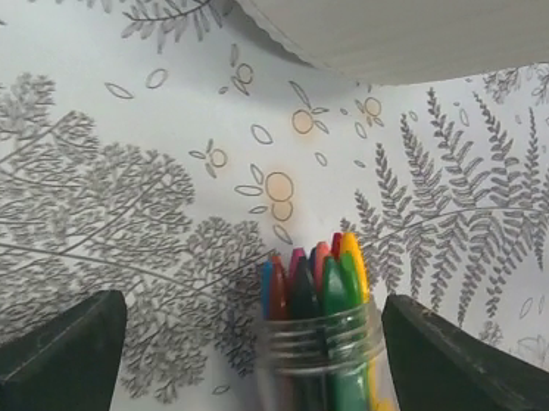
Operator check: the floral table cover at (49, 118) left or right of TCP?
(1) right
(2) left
2
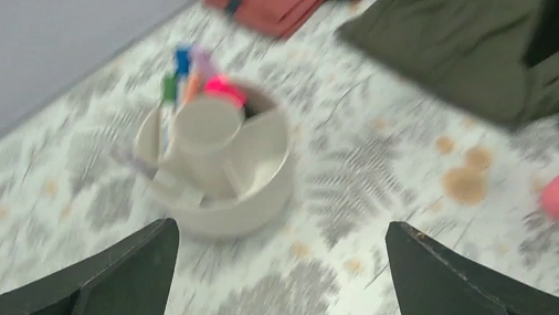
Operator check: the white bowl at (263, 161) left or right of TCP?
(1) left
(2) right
1
